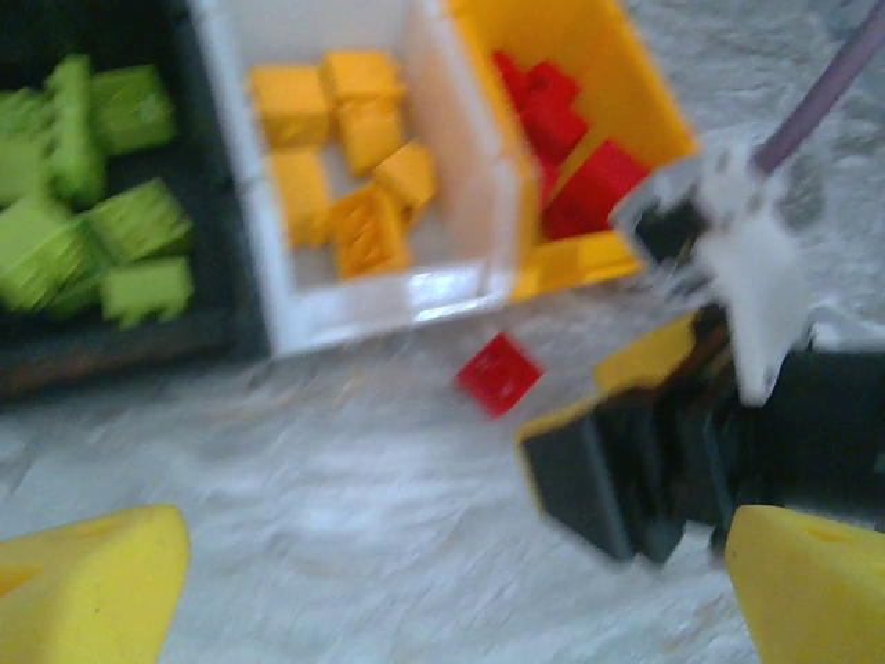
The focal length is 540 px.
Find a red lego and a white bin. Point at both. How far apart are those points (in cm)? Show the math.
Red lego: at (499, 376), depth ≈ 27.8 cm
White bin: at (465, 241), depth ≈ 29.7 cm
Difference across the image ≈ 7.5 cm
Depth difference = 29.7 − 27.8 = 1.9 cm
Straight-line distance = √(difference across the image² + depth difference²) = √(7.5² + 1.9²) = 7.7 cm
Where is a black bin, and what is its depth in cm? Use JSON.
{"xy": [120, 33], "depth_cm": 25.8}
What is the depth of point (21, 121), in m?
0.246
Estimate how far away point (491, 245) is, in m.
0.269
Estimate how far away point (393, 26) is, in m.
0.305
